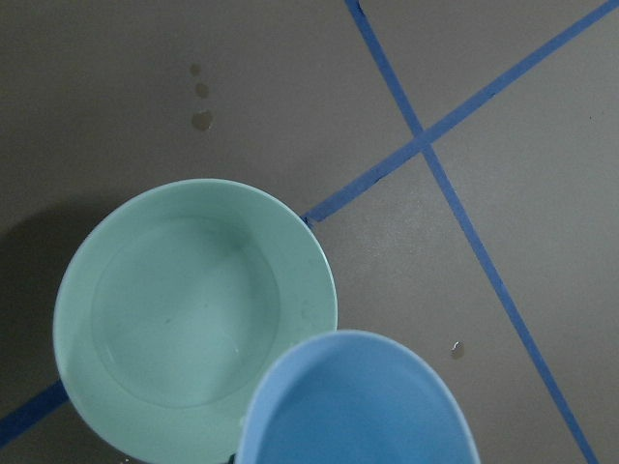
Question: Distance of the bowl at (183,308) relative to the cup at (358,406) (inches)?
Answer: 4.4 inches.

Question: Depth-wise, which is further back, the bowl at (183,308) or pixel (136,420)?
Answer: The bowl at (183,308).

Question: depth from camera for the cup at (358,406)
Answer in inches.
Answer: 5.9 inches.

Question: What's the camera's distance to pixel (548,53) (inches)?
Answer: 14.7 inches.

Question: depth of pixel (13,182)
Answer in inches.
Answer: 7.9 inches.

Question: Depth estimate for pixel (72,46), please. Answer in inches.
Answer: 8.5 inches.

